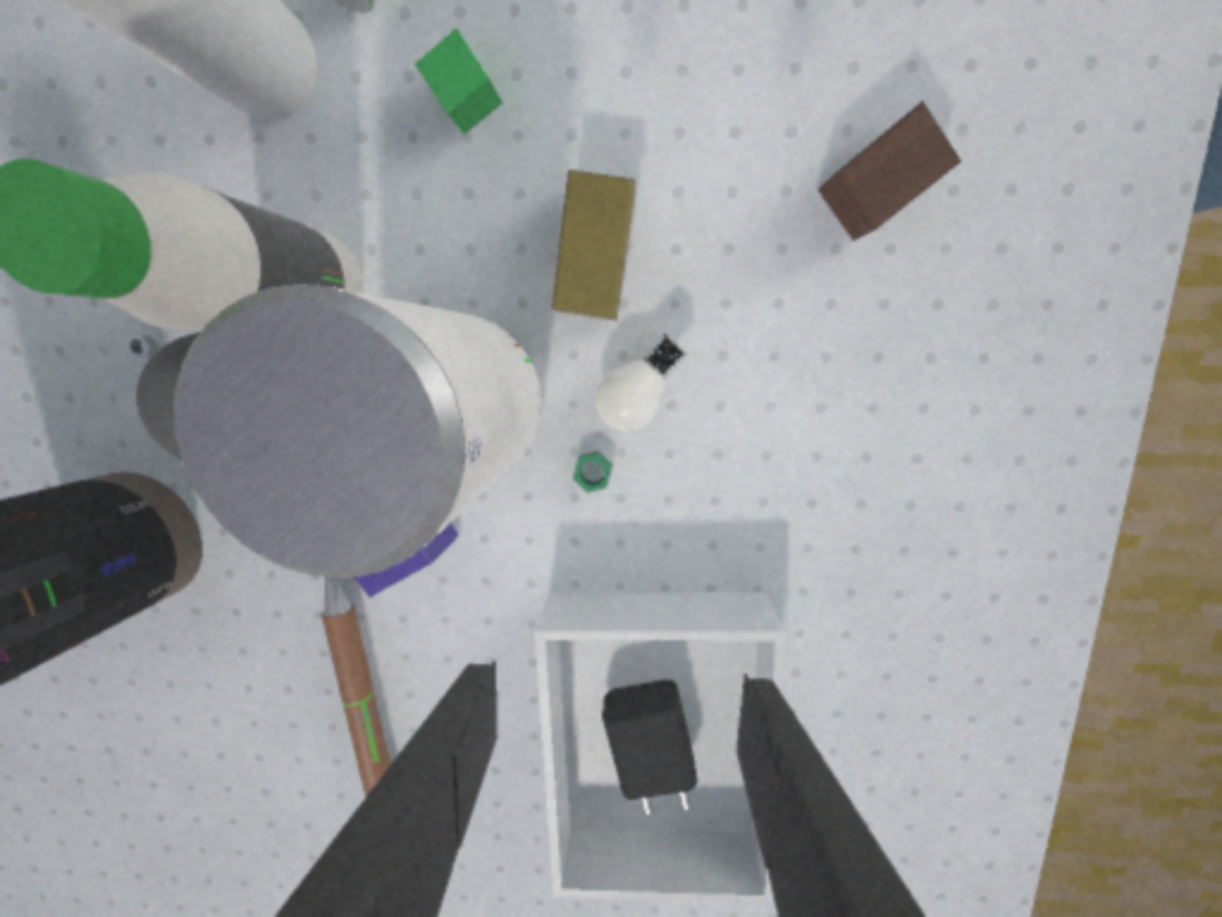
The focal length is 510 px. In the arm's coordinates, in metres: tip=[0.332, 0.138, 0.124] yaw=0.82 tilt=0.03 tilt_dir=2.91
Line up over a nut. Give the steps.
Nut: pixel (593, 483)
Where the gripper would land: (630, 491)
Error right in the image: about -0.018 m
Error up in the image: about 0.004 m
Image right, in the arm's axes = (cos(yaw), sin(yaw)) = (cos(0.82), sin(0.82)) = (0.682, 0.731)
Image up, in the arm's axes = (-sin(yaw), cos(yaw)) = (-0.731, 0.682)
Move = error right * image right + error up * image up = -0.018 * (0.682, 0.731) + 0.004 * (-0.731, 0.682) = (-0.015, -0.010) m
New position = tip + move = (0.332, 0.138) + (-0.015, -0.010) = (0.317, 0.128) m
Length of the move = sqrt((-0.015)^2 + (-0.010)^2) = 0.018 m
Already lined up (within 0.02 m)? 0.018 < 0.02, so yes
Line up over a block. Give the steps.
Block: pixel (593, 244)
Where the gripper would land: (630, 491)
Error right in the image: about -0.018 m
Error up in the image: about 0.101 m
Image right, in the arm's axes = (cos(yaw), sin(yaw)) = (cos(0.82), sin(0.82)) = (0.682, 0.731)
Image up, in the arm's axes = (-sin(yaw), cos(yaw)) = (-0.731, 0.682)
Move = error right * image right + error up * image up = -0.018 * (0.682, 0.731) + 0.101 * (-0.731, 0.682) = (-0.086, 0.056) m
New position = tip + move = (0.332, 0.138) + (-0.086, 0.056) = (0.246, 0.194) m
Length of the move = sqrt((-0.086)^2 + 0.056^2) = 0.103 m
Already lined up (within 0.02 m)? 0.103 >= 0.02, so no
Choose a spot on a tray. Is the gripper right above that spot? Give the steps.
Tray: pixel (710, 691)
Where the gripper would land: (630, 491)
Error right in the image: about 0.043 m
Error up in the image: about -0.100 m
Image right, in the arm's axes = (cos(yaw), sin(yaw)) = (cos(0.82), sin(0.82)) = (0.682, 0.731)
Image up, in the arm's axes = (-sin(yaw), cos(yaw)) = (-0.731, 0.682)
Move = error right * image right + error up * image up = 0.043 * (0.682, 0.731) + (-0.100) * (-0.731, 0.682) = (0.102, -0.037) m
New position = tip + move = (0.332, 0.138) + (0.102, -0.037) = (0.434, 0.101) m
Length of the move = sqrt(0.102^2 + (-0.037)^2) = 0.109 m
Lined up (within 0.02 m)? 0.109 >= 0.02, so no
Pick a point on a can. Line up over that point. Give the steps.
Can: pixel (349, 423)
Where the gripper would land: (630, 491)
Error right in the image: about -0.067 m
Error up in the image: about 0.044 m
Image right, in the arm's axes = (cos(yaw), sin(yaw)) = (cos(0.82), sin(0.82)) = (0.682, 0.731)
Image up, in the arm's axes = (-sin(yaw), cos(yaw)) = (-0.731, 0.682)
Move = error right * image right + error up * image up = -0.067 * (0.682, 0.731) + 0.044 * (-0.731, 0.682) = (-0.078, -0.019) m
New position = tip + move = (0.332, 0.138) + (-0.078, -0.019) = (0.254, 0.119) m
Length of the move = sqrt((-0.078)^2 + (-0.019)^2) = 0.080 m
Already lined up (within 0.02 m)? 0.080 >= 0.02, so no
